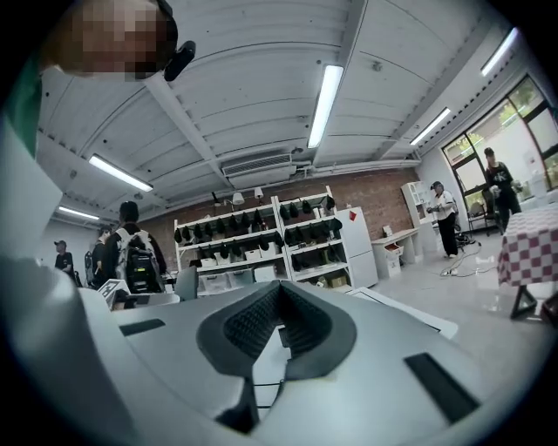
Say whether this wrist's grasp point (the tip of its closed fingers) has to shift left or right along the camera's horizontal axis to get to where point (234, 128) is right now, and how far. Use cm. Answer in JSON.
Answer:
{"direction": "left", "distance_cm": 73.2}

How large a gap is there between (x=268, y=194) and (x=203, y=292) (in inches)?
101.26

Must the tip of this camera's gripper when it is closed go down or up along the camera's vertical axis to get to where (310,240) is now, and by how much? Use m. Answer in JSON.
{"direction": "down", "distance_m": 0.380}

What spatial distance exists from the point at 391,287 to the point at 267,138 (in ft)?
11.701

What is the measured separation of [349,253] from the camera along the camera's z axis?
2222mm

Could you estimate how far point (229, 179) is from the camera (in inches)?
103.50

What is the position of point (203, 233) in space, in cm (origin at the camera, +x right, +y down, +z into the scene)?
(-156.9, 31.7, 245.1)

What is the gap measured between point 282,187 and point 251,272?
6.863ft

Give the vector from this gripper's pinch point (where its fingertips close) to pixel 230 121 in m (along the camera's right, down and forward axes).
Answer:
(-0.742, -1.508, 1.535)

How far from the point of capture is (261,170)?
2.651 meters

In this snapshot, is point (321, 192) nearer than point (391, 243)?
No

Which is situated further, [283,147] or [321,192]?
[321,192]

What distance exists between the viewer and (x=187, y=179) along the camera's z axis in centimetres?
268.6

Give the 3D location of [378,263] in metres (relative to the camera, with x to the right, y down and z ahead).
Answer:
(2.196, 1.012, 2.457)

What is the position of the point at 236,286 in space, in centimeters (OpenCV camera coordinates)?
(-79.1, 122.7, 215.7)

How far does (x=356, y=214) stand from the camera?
2.353 m

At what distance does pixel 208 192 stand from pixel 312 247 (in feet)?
10.359

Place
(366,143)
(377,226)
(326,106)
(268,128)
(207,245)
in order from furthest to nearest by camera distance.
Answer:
(377,226)
(366,143)
(207,245)
(268,128)
(326,106)

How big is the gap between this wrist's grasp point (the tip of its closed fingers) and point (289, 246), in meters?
2.349

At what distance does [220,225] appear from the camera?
2.303 metres

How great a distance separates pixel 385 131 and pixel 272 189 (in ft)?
10.090

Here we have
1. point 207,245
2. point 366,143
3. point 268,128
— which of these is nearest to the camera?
point 268,128

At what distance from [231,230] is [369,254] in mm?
2798

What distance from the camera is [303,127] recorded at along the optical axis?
204.3 centimetres

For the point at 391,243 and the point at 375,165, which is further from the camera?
the point at 375,165

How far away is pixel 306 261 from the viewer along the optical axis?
90.96 inches

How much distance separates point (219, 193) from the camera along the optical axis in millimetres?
3117
